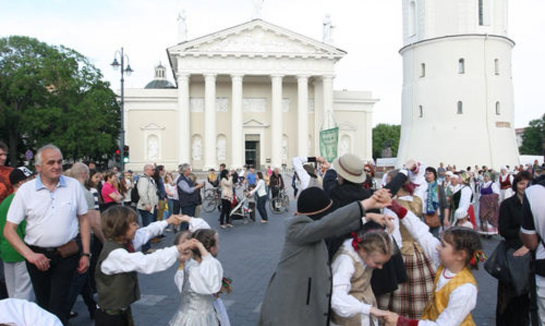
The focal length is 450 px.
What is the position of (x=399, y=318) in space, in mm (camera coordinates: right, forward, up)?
(837, 2977, -1022)

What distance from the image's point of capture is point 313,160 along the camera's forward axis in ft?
18.9

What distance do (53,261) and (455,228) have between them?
3.60 meters

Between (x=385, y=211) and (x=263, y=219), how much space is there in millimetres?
11977

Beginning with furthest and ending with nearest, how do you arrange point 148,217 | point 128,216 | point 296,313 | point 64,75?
point 64,75 → point 148,217 → point 128,216 → point 296,313

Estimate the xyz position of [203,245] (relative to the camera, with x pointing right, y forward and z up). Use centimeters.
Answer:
(-54, 354, -65)

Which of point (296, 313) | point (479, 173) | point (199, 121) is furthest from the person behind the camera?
point (199, 121)

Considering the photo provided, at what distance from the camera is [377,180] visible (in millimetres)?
34375

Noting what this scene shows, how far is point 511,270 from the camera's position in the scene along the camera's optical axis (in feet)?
14.6

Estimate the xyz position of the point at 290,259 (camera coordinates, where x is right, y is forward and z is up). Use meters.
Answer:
(0.13, 3.12, -0.66)

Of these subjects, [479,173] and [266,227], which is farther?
[479,173]

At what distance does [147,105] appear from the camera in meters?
48.1

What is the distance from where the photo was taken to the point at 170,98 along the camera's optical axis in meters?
48.2

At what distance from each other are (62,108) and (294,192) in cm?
2725

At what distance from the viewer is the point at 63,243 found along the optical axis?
436cm

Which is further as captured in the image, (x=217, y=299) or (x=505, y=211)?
(x=505, y=211)

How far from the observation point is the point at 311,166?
26.7 feet

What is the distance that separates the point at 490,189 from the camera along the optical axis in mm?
12805

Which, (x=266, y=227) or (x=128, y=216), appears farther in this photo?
(x=266, y=227)

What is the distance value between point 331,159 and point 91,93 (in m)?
34.1

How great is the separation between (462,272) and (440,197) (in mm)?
5480

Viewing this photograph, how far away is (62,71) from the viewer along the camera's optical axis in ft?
133

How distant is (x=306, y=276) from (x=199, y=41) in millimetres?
44120
